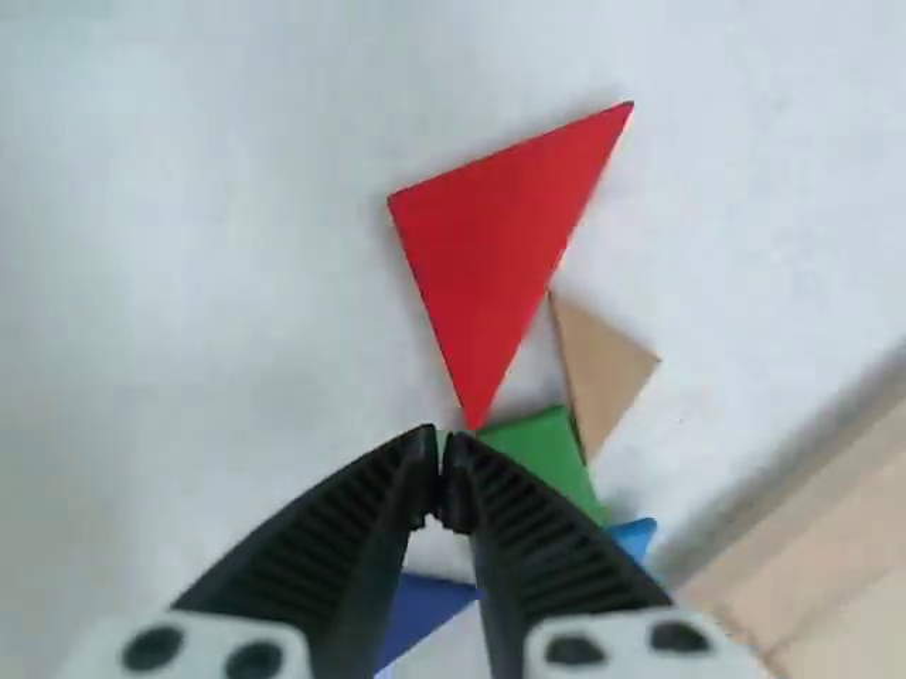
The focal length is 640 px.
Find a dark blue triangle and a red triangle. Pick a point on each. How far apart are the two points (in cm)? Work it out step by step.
Dark blue triangle: pixel (418, 607), depth ~ 18.2 cm
Red triangle: pixel (496, 248), depth ~ 16.8 cm
Offset in the image plane ~ 10.3 cm
Depth offset = 18.2 - 16.8 = 1.4 cm
Distance = sqrt(offset in the image plane**2 + depth offset**2) = sqrt(10.3**2 + 1.4**2) = 10.4 cm
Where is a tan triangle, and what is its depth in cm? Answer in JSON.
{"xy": [602, 371], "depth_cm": 17.2}
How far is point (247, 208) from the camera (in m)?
0.176
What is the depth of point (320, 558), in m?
0.089
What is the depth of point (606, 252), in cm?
17.0
